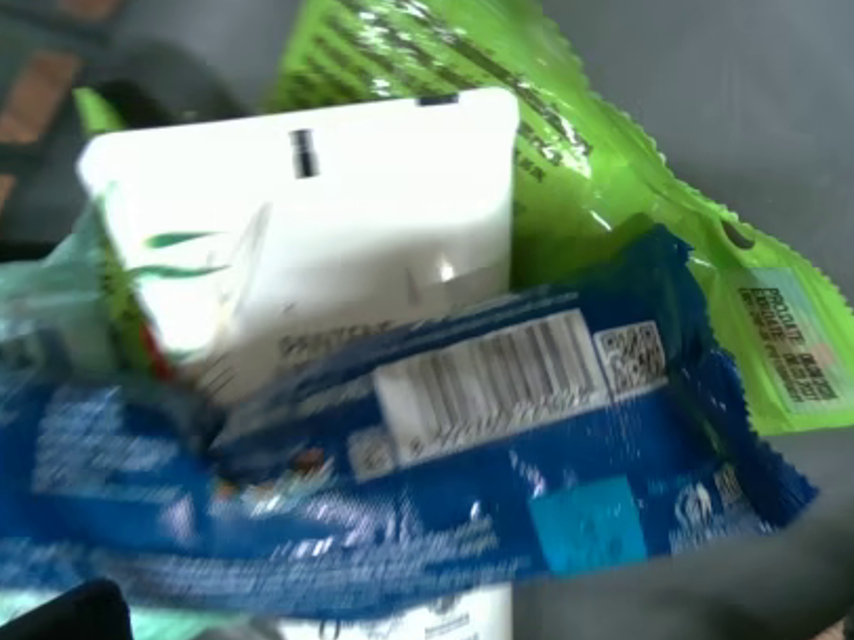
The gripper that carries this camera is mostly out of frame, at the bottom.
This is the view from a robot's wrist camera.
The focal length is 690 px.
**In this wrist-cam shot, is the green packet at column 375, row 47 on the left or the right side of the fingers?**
Left, judging by the image.

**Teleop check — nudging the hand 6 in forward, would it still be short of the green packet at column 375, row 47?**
No

